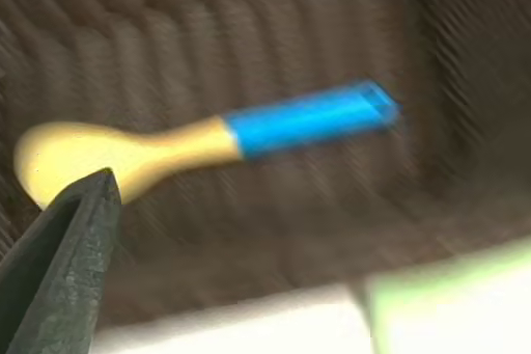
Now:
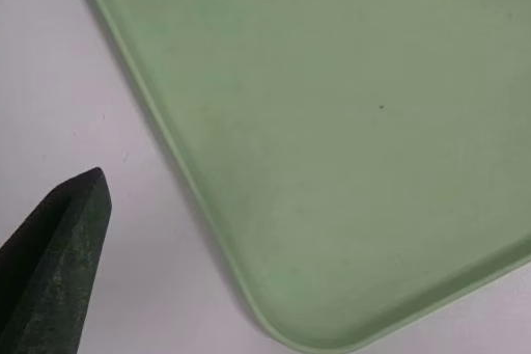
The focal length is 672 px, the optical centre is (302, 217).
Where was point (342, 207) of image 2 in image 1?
out of view
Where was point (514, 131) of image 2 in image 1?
out of view
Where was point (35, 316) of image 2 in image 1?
on the gripper
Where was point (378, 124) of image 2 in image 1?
out of view
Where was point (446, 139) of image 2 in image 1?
out of view
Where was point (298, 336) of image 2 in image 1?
out of view
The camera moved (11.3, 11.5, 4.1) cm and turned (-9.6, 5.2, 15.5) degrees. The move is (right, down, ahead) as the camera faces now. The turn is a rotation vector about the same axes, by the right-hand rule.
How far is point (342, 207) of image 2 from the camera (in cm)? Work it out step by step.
In image 1: out of view, so can't triangulate
Estimated depth ≈ 29.0 cm
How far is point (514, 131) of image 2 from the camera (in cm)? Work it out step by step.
In image 1: out of view, so can't triangulate
Estimated depth ≈ 28.8 cm
